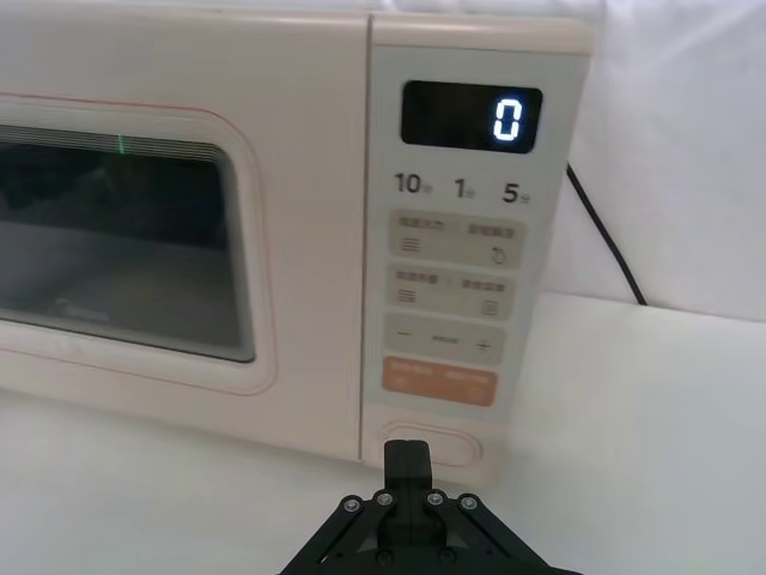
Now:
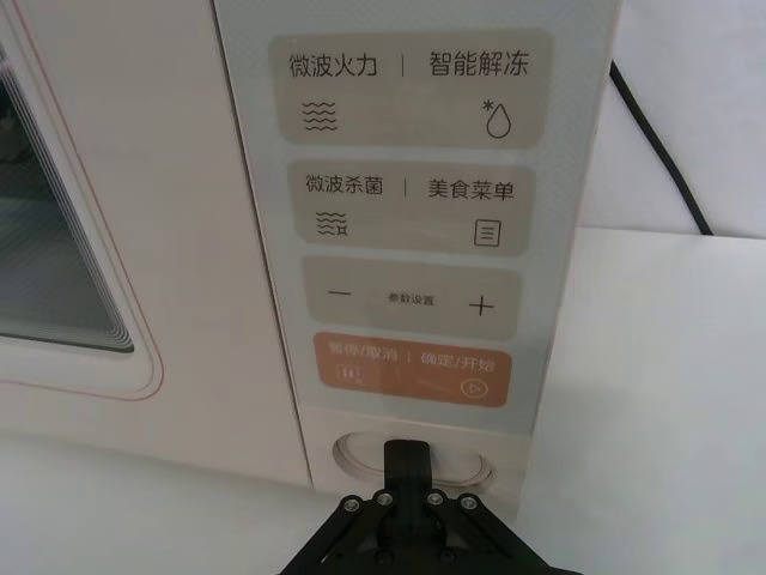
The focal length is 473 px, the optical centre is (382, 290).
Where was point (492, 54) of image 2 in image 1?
[498, 228]
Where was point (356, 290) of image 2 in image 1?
[414, 332]
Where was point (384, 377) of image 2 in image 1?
[422, 385]
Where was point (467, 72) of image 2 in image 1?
[486, 234]
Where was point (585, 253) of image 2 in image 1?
[551, 313]
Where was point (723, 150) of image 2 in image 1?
[654, 243]
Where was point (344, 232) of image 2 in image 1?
[412, 301]
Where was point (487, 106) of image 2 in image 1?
[494, 249]
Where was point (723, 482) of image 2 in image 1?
[631, 476]
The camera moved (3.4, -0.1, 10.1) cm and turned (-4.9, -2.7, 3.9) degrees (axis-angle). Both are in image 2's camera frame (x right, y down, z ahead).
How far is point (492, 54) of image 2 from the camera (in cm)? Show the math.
In image 1: (498, 228)
Lens distortion: small
Corrected for the turn = (498, 228) rotated by (4.9, 2.7, -3.9) degrees = (518, 176)
Parallax in y = 176 - 54 = 122 px
Pixels from centre = 176 - 290 = -114 px
Depth = (focal length × move down - pixels from centre × move ahead) / parallax = (473 × (-0.1) - (-114) × 10.1) / 122 = (-47.3 - (-1151.4)) / 122 = 1104.1 / 122 = 9.0 cm
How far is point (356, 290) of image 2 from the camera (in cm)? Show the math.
In image 1: (414, 332)
Lens distortion: small
Corrected for the turn = (414, 332) rotated by (4.9, 2.7, -3.9) degrees = (438, 289)
Parallax in x = 438 - 356 = 82 px
Pixels from centre = 438 - 382 = 56 px
Depth = (focal length × move right - pixels from centre × move ahead) / parallax = (473 × 3.4 - 56 × 10.1) / 82 = (1608.2 - 565.6) / 82 = 1042.6 / 82 = 12.7 cm
